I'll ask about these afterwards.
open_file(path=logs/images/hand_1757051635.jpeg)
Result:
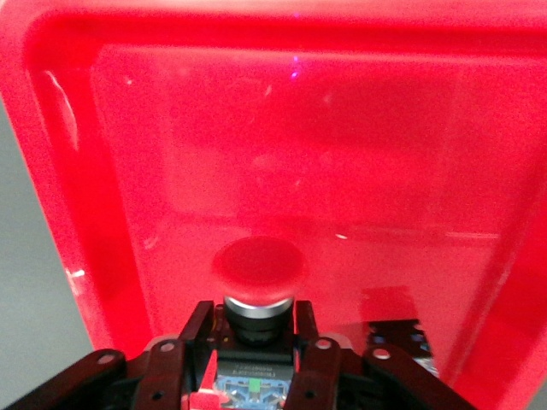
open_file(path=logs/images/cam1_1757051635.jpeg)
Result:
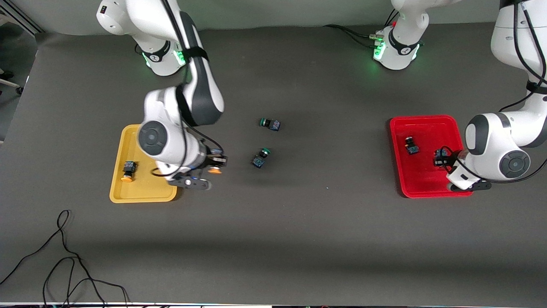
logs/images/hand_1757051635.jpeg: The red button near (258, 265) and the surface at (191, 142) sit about 7.1 centimetres from each other.
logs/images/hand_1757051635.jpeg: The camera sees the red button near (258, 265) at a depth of 12.7 centimetres.
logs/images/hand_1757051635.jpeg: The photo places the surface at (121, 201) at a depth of 17.9 centimetres.
